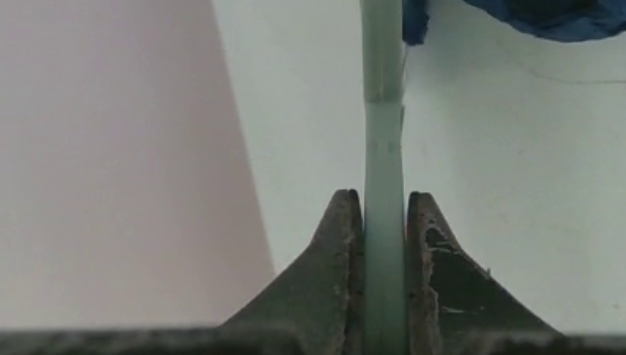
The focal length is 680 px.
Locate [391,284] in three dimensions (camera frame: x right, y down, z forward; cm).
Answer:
(1.1, 1.4, 9.2)

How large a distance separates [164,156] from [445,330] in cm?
46.4

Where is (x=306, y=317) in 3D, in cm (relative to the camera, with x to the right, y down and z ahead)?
(0.0, 1.6, 8.1)

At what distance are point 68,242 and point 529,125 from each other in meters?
0.355

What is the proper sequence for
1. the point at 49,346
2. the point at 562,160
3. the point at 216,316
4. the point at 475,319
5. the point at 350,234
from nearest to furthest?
the point at 49,346, the point at 475,319, the point at 350,234, the point at 562,160, the point at 216,316

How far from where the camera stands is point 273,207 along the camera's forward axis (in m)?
0.465

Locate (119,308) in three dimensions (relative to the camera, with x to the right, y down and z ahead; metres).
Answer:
(-0.138, 0.094, 0.525)

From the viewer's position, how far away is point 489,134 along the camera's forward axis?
0.880 feet

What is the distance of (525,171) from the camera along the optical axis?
0.847 feet

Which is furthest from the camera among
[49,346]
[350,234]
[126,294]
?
[126,294]

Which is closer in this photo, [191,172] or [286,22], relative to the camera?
[286,22]

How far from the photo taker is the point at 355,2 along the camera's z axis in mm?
313

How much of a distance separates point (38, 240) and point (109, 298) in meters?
0.068

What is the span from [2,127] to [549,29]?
0.368 meters

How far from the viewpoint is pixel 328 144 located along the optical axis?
1.237 ft

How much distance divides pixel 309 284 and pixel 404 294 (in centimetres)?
1.3

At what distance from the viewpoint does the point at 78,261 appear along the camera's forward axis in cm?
50.2

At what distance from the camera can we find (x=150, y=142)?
1.683ft

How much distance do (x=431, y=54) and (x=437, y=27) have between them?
13mm

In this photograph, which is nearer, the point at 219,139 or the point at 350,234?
the point at 350,234

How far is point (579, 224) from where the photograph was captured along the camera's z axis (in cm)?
24.5

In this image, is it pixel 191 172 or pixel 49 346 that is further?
pixel 191 172

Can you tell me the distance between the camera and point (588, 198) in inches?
9.31
